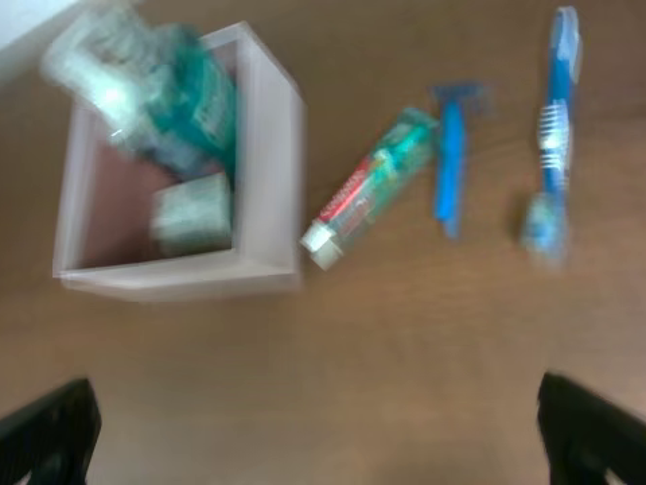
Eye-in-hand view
Q: Determine whether the blue-and-white toothbrush seen at (545, 228) is within 0.1 m of the end-effector fingertips. (yes/no)
A: no
